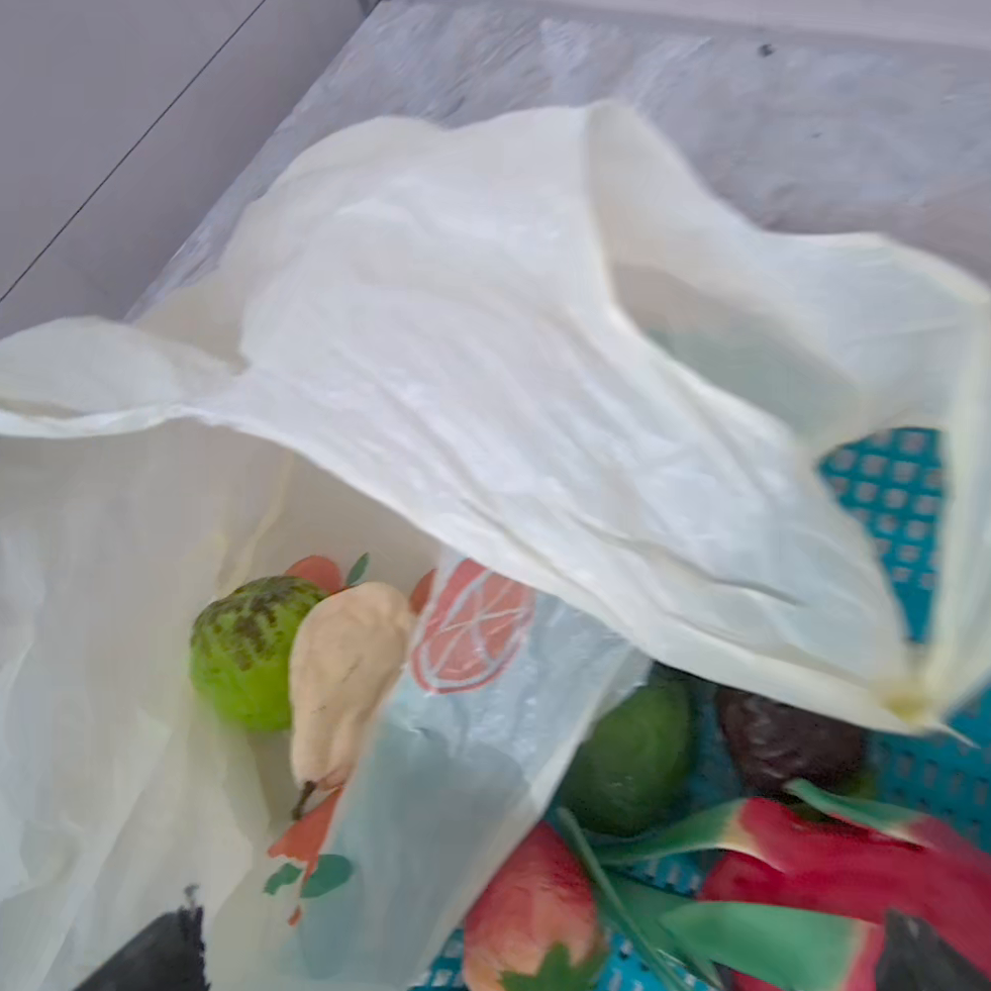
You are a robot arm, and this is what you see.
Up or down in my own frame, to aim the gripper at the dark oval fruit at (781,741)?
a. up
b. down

b

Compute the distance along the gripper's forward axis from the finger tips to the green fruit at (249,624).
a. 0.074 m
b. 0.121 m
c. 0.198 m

c

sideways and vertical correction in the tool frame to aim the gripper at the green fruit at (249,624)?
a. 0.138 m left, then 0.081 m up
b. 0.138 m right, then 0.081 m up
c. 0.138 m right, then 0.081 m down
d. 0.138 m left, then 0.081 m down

d

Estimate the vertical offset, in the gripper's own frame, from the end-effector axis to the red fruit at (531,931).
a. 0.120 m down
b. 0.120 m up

a

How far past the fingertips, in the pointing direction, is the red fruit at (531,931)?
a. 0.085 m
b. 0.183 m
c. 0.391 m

a

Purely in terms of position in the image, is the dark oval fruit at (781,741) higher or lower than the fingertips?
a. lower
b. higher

b

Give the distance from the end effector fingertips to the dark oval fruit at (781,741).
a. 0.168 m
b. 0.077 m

a

